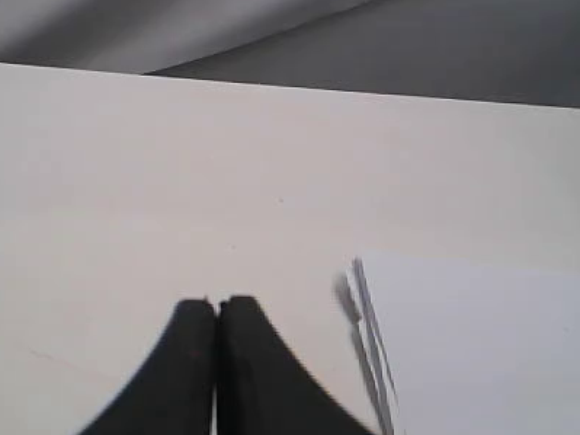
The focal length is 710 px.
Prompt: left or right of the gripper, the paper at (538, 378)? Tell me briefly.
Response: Right!

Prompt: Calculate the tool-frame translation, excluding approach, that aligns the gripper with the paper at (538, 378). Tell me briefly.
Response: You'd move 177 mm to the right and 164 mm down.

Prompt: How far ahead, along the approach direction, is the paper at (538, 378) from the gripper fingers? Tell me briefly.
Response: Looks like 231 mm.

